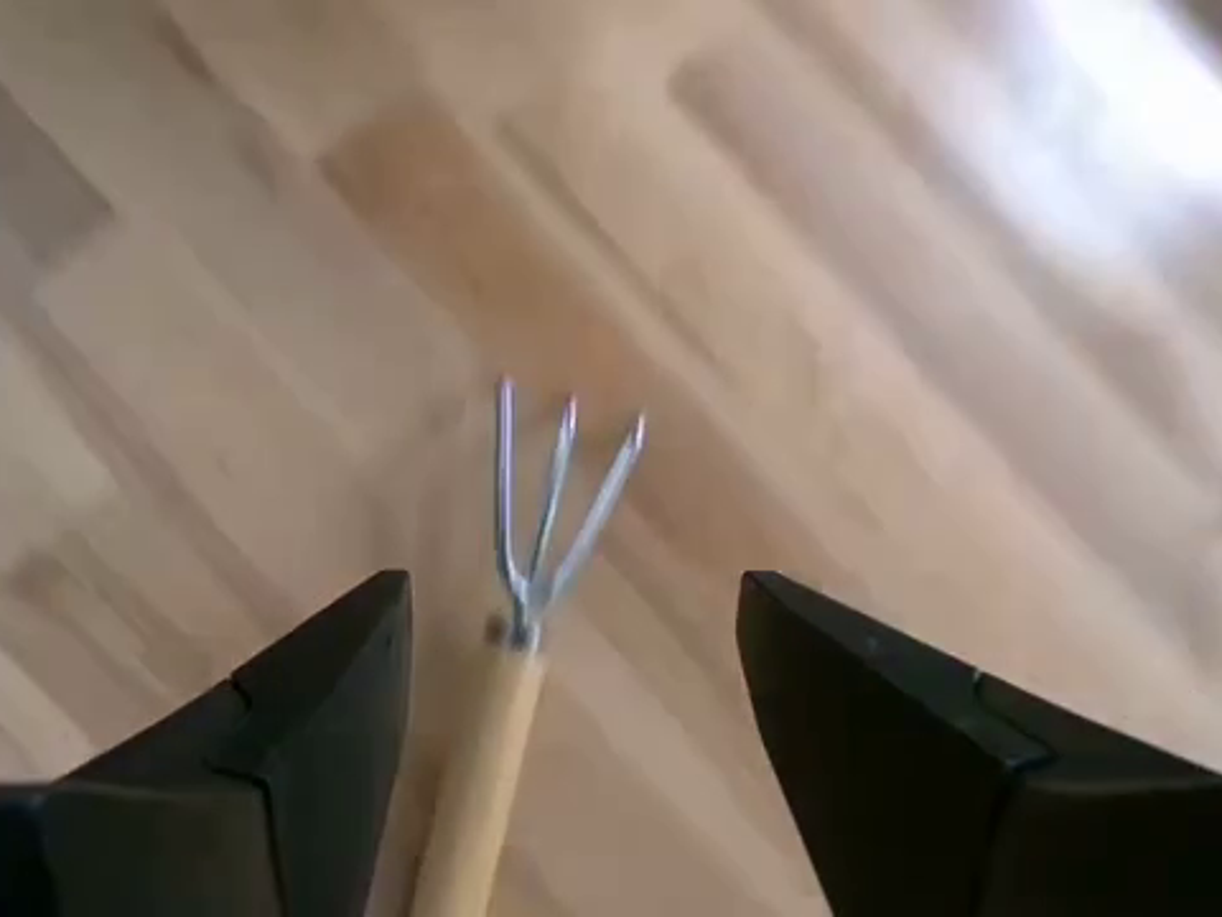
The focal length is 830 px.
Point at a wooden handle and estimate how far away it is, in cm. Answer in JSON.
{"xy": [482, 778], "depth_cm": 18.8}
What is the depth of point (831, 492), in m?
0.23
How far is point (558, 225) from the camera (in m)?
0.23
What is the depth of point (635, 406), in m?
0.23
